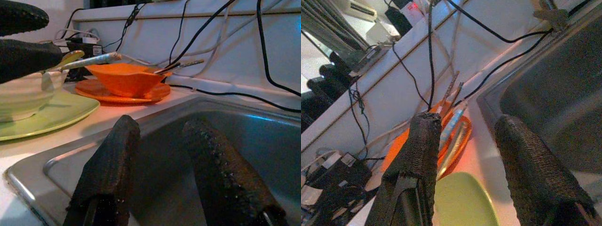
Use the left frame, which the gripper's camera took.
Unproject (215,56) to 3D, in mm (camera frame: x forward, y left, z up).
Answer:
(483, -166, 138)

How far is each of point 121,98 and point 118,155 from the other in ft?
1.020

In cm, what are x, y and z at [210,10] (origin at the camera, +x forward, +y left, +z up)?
(44.9, -14.1, 23.7)

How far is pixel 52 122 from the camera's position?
24.9cm

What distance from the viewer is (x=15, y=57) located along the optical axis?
0.394 feet

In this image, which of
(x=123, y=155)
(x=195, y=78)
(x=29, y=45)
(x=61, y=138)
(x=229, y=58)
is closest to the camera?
(x=123, y=155)

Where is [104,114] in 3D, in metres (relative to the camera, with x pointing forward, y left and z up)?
(0.317, 0.078, -0.006)

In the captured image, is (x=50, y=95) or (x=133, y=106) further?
(x=133, y=106)

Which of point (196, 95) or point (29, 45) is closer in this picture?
point (29, 45)

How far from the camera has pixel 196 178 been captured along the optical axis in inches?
3.18

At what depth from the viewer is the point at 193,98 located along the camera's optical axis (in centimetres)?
45.2

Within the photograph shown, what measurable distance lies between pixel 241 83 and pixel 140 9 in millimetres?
358

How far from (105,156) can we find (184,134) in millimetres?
51

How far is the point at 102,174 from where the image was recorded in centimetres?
6.3

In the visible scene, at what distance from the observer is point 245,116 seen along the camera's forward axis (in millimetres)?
373

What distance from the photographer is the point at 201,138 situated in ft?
0.267

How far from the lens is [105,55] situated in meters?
0.219

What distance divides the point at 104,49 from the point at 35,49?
63.1 cm

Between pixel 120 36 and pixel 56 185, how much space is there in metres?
0.606

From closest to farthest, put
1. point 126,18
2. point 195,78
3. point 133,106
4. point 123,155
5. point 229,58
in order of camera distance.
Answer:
point 123,155, point 133,106, point 229,58, point 195,78, point 126,18

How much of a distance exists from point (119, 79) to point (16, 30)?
0.223m

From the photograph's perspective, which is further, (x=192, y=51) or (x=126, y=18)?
(x=126, y=18)

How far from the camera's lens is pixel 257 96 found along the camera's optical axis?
44.1cm
